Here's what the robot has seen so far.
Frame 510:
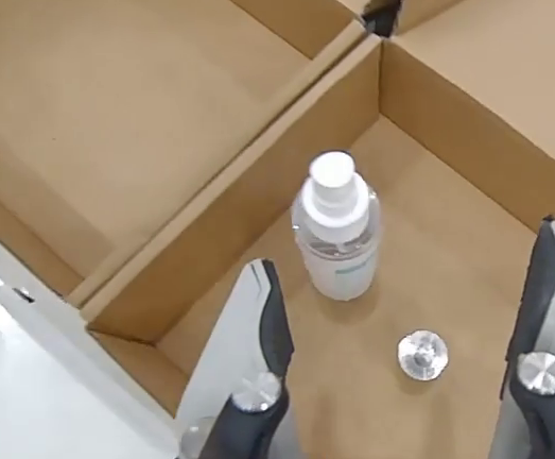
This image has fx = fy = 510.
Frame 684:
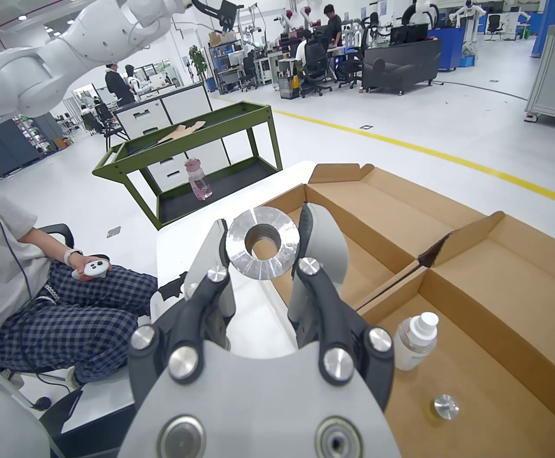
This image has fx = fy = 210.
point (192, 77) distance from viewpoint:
5036 millimetres
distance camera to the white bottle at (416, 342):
206 millimetres
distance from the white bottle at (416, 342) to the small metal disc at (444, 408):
83 millimetres
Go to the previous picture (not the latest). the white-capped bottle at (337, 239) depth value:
210 millimetres
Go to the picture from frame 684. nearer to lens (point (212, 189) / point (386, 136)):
Point (212, 189)
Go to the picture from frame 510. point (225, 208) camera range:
277 millimetres
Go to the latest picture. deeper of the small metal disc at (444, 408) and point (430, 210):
Point (430, 210)
